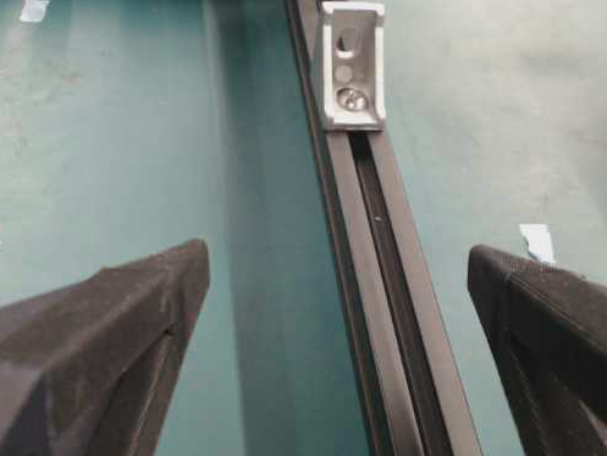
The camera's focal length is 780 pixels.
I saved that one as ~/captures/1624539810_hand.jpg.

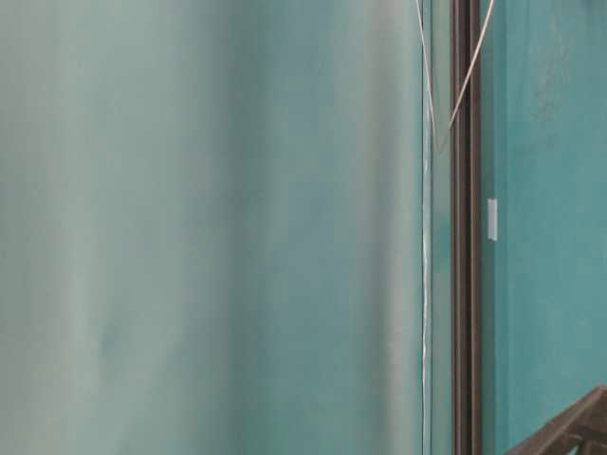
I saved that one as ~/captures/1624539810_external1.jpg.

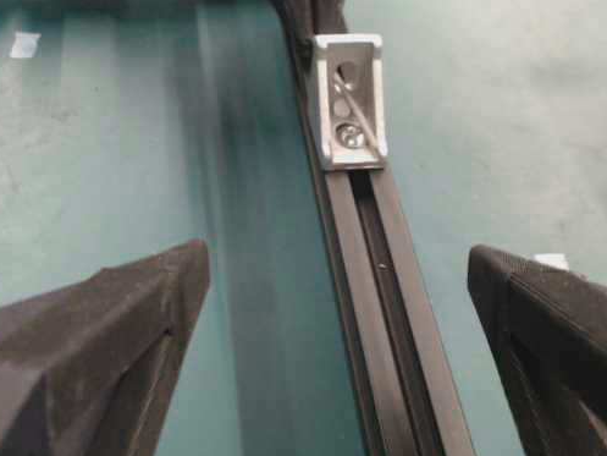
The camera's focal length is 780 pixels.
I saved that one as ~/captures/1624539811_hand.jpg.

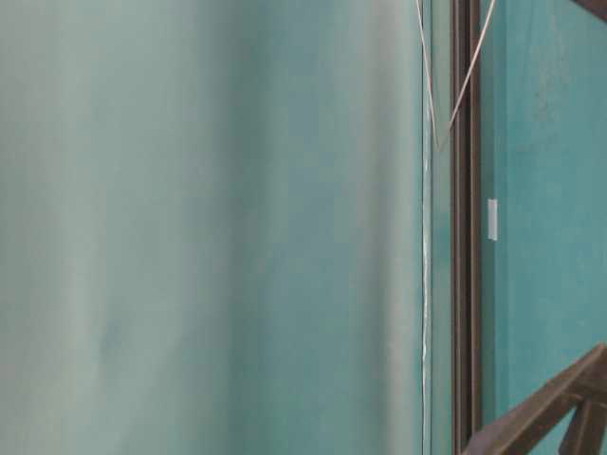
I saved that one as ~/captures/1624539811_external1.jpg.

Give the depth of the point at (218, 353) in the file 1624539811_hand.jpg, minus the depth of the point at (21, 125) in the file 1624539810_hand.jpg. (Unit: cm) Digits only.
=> -5.1
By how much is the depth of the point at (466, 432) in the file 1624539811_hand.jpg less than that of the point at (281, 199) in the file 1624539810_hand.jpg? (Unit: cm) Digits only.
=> 9.0
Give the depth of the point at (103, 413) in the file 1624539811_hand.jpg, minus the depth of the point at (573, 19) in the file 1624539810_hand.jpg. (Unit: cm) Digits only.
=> -24.7
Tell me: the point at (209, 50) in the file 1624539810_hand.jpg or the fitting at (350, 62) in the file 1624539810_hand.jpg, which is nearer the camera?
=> fitting at (350, 62) in the file 1624539810_hand.jpg
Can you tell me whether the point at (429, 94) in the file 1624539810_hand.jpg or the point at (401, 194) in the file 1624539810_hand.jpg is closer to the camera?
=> point at (401, 194) in the file 1624539810_hand.jpg
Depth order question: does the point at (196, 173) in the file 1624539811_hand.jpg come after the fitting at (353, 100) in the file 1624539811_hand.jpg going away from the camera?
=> Yes
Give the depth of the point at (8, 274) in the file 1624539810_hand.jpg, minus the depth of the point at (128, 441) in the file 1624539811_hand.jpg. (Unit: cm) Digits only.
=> 9.9
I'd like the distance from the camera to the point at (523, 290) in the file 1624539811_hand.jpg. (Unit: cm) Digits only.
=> 13.4
